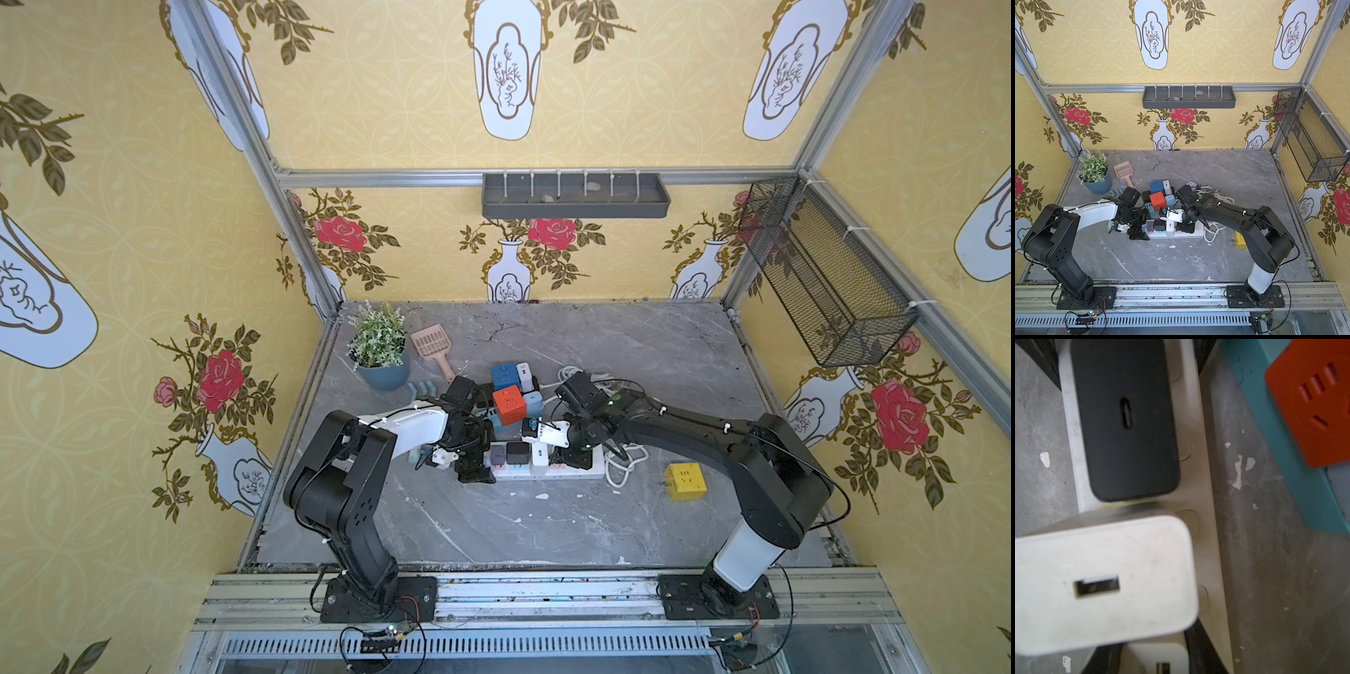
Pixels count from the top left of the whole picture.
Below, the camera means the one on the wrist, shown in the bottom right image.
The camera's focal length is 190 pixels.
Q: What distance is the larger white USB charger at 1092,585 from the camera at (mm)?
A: 49 millimeters
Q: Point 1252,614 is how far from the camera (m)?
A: 0.154 meters
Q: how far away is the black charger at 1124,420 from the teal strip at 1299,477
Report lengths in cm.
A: 12.6 centimeters
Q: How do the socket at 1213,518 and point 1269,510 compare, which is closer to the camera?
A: The socket at 1213,518
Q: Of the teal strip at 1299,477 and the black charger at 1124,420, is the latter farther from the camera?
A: No
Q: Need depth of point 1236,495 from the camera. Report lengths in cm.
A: 14.9 centimeters
